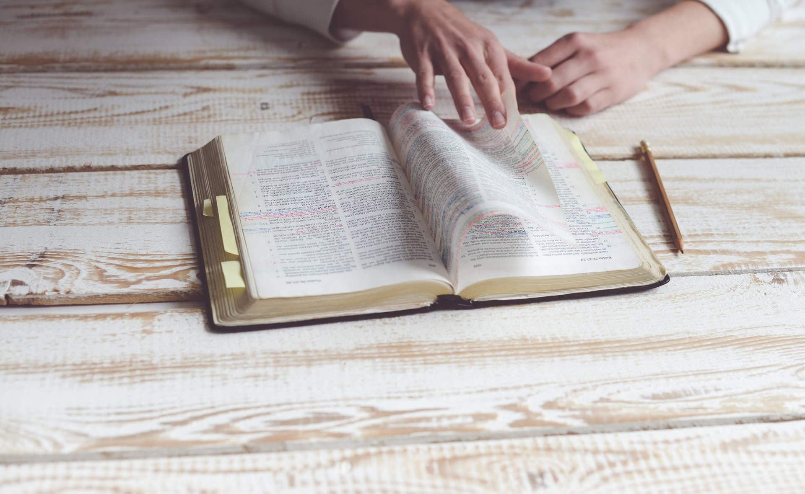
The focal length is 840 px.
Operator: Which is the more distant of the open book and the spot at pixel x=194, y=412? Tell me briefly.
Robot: The more distant is the open book.
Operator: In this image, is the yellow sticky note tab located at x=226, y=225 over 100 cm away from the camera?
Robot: no
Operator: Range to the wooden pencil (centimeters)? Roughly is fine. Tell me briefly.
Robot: The camera is 66 cm from the wooden pencil.
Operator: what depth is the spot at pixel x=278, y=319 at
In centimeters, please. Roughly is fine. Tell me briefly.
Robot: It's roughly 55 cm from the lens.
